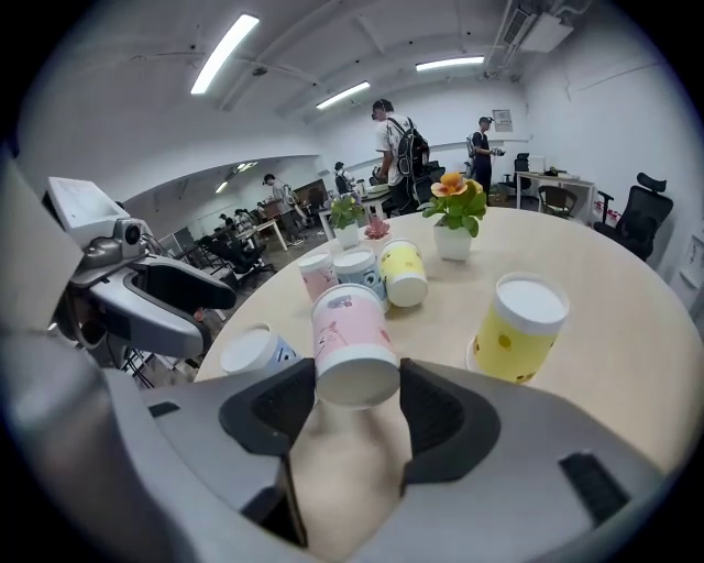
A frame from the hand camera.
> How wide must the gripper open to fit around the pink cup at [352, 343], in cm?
about 4.8 cm
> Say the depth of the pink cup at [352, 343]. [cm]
about 9.1 cm
